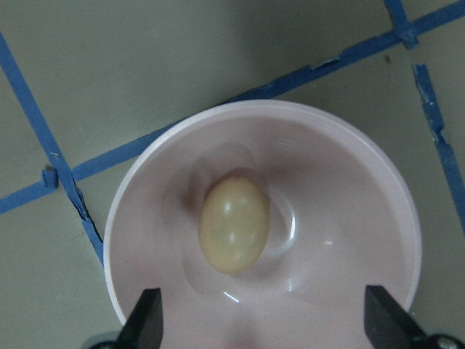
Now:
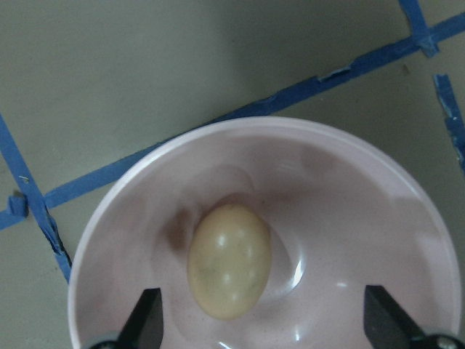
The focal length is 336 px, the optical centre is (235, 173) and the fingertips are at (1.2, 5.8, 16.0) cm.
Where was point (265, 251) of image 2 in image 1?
[264, 216]
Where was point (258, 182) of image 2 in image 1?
[258, 158]
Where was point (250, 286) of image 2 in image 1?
[252, 246]
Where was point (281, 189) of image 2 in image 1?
[278, 164]
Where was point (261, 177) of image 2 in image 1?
[261, 153]
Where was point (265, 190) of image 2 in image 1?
[264, 164]
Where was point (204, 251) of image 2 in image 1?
[213, 216]
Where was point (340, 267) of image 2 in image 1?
[328, 232]
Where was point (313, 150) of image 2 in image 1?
[305, 130]
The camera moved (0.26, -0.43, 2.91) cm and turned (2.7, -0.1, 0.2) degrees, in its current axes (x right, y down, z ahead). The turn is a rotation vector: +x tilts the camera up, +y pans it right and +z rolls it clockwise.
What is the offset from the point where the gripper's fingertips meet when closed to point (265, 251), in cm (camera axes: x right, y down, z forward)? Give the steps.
Match in image 1: (264, 216)
Lens distortion: small
Without the rotation = (264, 216) rotated by (-2.7, 0.1, -0.2) degrees = (265, 232)
Shift in y = 232 - 251 = -19 px
Pixels from centre = 232 - 173 = 59 px
Depth = (focal length * move down - pixels from centre * move ahead) / shift = (336 * (-0.43) - 59 * 2.91) / (-19) = (-144.48 - 171.69) / (-19) = -316.17 / (-19) = 16.6 cm
Right of the camera = (x - centre x) * depth / focal length = (265 - 235) * 16.6 / 336 = 1.5 cm
Down from the camera = (y - centre y) * depth / focal length = (251 - 173) * 16.6 / 336 = 3.9 cm
From the fingertips = (right, down, depth) - fingertips = (1.5, 3.9, 16.6) - (1.2, 5.8, 16.0) = (0.3, -1.9, 0.6) cm
Would closing now pinch that exact spot? no
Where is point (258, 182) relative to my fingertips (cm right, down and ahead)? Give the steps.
Match in image 1: (258, 158)
Lens distortion: small
Without the rotation = (258, 158) rotated by (-2.7, 0.1, -0.2) degrees = (259, 174)
Shift in y = 174 - 182 = -8 px, too small to triangulate
Depth by eye ≈ 18.4 cm
Right of the camera = (x - centre x) * depth / focal length = (258 - 235) * 18.4 / 336 = 1.3 cm
Down from the camera = (y - centre y) * depth / focal length = (182 - 173) * 18.4 / 336 = 0.5 cm
From the fingertips = (right, down, depth) - fingertips = (1.3, 0.5, 18.4) - (1.2, 5.8, 16.0) = (0.1, -5.3, 2.4) cm
Would closing now pinch that exact spot? no
